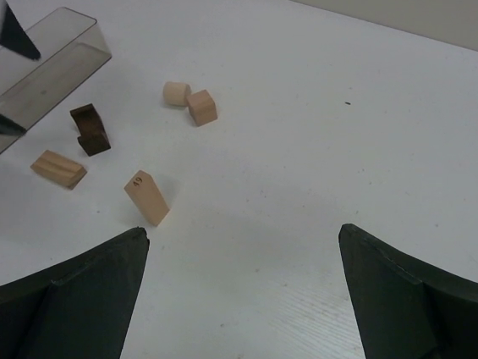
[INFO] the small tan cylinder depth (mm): 446
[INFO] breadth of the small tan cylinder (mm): 35
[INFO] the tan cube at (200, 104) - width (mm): 34
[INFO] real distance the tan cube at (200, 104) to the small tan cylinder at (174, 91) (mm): 49
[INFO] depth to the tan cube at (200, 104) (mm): 426
